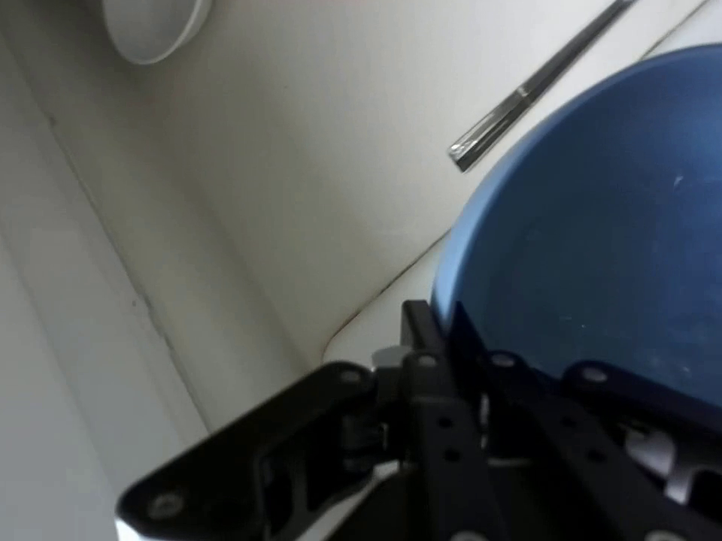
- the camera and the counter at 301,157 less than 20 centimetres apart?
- no
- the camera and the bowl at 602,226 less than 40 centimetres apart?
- yes
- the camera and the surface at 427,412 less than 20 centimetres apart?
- yes
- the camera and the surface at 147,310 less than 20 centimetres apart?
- no
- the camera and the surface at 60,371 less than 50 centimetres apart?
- yes
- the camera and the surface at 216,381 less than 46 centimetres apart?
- yes
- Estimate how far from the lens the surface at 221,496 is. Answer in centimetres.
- roughly 8.5 centimetres
